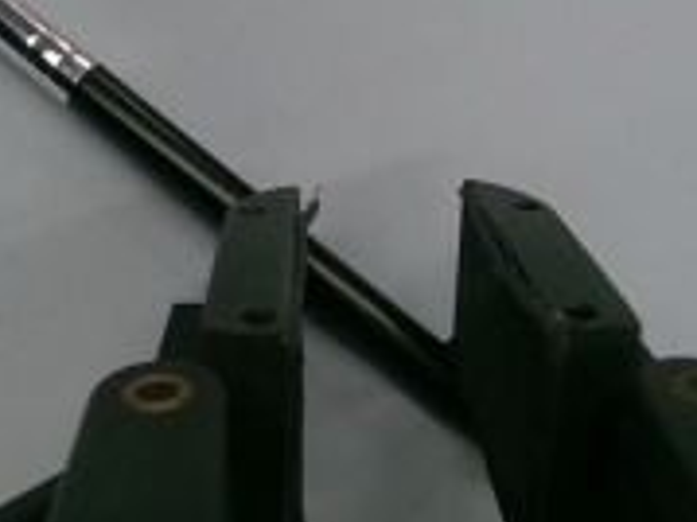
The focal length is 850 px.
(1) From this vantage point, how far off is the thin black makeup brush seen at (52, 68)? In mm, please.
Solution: 119
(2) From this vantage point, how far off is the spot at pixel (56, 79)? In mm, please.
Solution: 119
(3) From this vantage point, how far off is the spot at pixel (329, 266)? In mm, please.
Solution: 115
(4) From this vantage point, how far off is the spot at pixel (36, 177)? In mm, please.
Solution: 115
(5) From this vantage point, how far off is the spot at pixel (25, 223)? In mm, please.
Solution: 113
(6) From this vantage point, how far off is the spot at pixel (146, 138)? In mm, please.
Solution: 117
